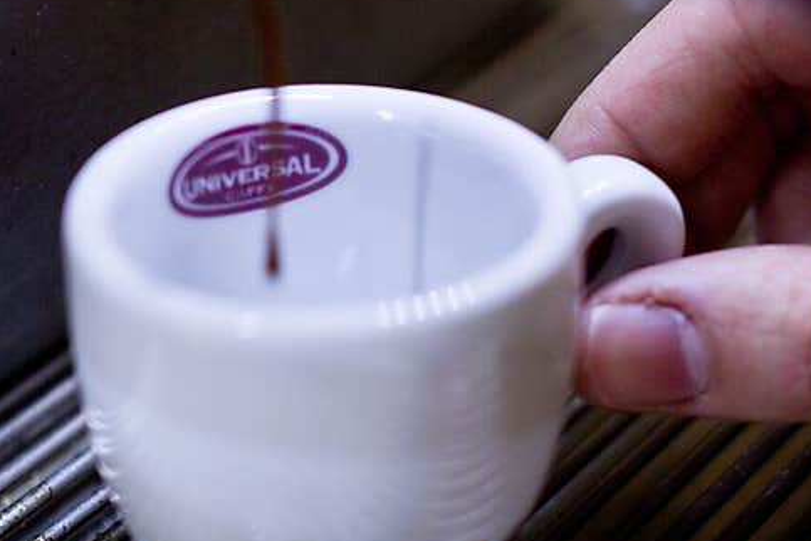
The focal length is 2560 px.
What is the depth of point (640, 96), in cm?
40.2
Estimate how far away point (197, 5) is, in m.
0.425
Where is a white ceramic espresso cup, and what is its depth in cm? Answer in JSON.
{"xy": [336, 353], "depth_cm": 29.4}
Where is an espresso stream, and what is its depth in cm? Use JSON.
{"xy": [276, 84], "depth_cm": 32.4}
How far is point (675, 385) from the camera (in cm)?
33.6
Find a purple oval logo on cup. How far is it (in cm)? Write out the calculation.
Pixel: (256, 168)
Edges: (168, 189), (345, 148)
Apparent size = sqrt((345 - 168)^2 + (189 - 148)^2) = 182 px
Real size ≈ 2.4 cm
Distance from the camera = focal length * real size / apparent size = 2560 * 2.4 / 182 = 33.8 cm
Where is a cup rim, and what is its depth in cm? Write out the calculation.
Pixel: (323, 315)
Edges: (61, 234), (580, 219)
Apparent size = sqrt((580 - 61)^2 + (234 - 219)^2) = 519 px
Real size ≈ 6.3 cm
Distance from the camera = focal length * real size / apparent size = 2560 * 6.3 / 519 = 31.1 cm
